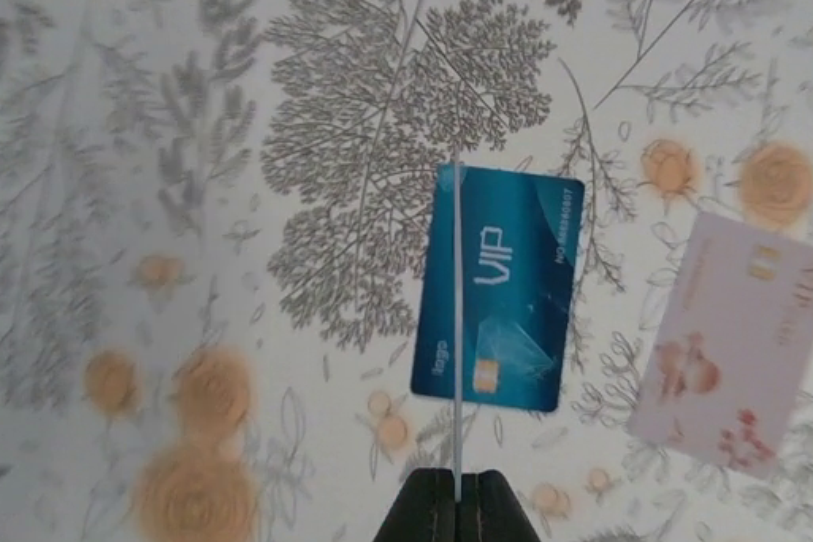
<question>Suppose each object is pasted where the other one was. Is the blue card at <520, 208> now to the right or left of the thin card at <721, 382>?</question>
<answer>Right</answer>
<question>Compared with panning right, does panning the camera left carry less or more chance of the thin card at <721, 382> blocking the middle of the view?</question>
<answer>Less</answer>
